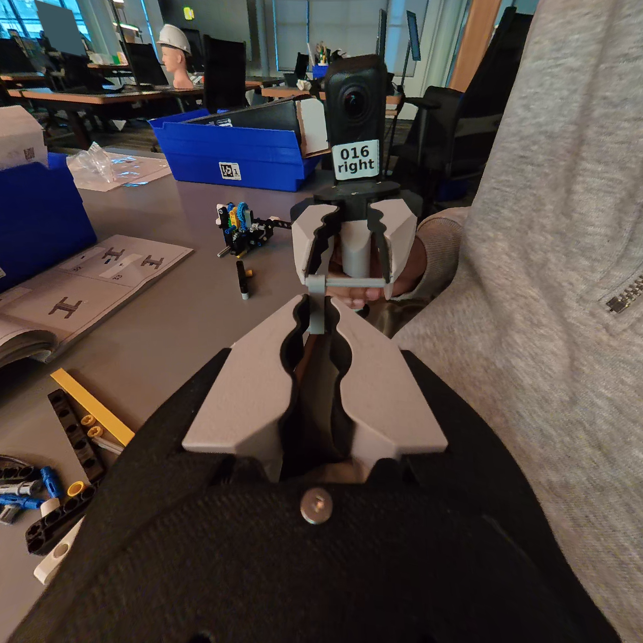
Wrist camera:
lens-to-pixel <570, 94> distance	14.5cm
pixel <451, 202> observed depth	208.9cm
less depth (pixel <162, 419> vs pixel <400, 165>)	Pixel <162, 419>
